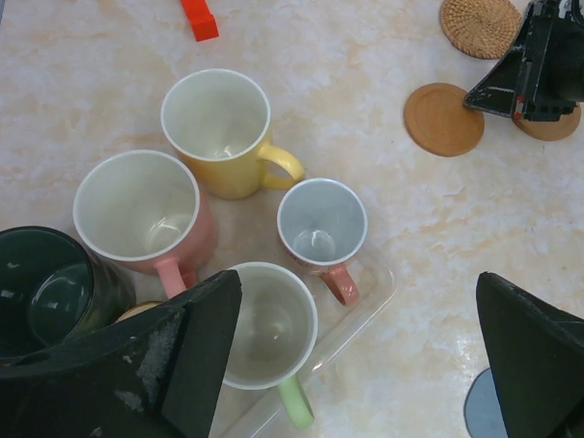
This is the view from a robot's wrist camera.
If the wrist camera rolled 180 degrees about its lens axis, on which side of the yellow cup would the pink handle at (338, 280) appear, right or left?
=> left
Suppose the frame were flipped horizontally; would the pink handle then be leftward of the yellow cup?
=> yes
